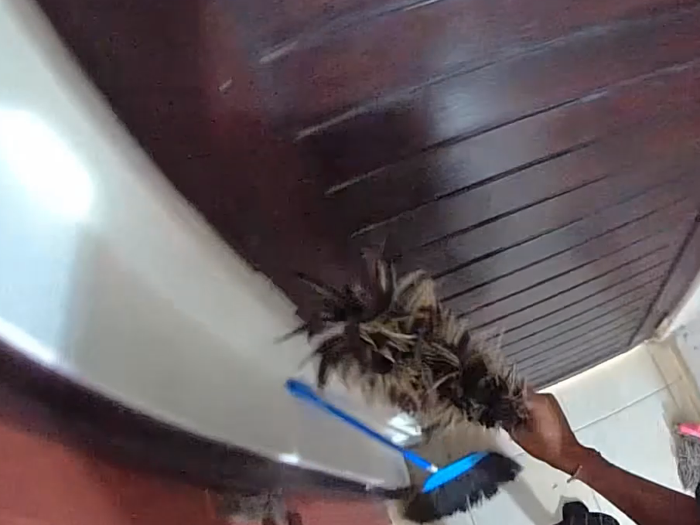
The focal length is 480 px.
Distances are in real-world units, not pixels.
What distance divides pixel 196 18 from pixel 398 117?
8.15 inches

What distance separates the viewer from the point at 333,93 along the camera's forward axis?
389mm

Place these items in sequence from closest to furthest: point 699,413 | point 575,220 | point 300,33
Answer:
point 300,33 < point 575,220 < point 699,413

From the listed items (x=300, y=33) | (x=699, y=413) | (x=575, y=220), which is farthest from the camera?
(x=699, y=413)

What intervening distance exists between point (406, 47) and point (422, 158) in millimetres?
142

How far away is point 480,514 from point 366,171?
1.40 m

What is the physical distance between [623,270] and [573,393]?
93.4cm

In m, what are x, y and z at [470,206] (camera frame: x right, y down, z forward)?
(0.150, -0.069, 0.578)

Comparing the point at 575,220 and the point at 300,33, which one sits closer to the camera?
the point at 300,33

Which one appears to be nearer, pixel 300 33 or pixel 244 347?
pixel 300 33

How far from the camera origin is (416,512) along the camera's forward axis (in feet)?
4.90

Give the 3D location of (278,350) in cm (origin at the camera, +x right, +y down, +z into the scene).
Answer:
(-11.7, 14.1, 75.4)

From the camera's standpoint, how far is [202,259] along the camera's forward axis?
0.51 m

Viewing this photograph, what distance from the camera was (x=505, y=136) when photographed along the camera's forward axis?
1.572 ft

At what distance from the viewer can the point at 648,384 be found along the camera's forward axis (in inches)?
54.97

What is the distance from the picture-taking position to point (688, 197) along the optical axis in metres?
0.68

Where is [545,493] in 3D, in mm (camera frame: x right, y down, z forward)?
(613, 789, 1356)

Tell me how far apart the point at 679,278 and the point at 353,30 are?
1.11 meters

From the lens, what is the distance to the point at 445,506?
1453mm

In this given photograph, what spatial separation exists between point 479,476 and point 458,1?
1471 millimetres

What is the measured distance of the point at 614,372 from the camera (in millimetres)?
1492

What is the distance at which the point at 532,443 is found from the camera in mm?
530

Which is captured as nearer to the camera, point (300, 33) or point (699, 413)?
point (300, 33)
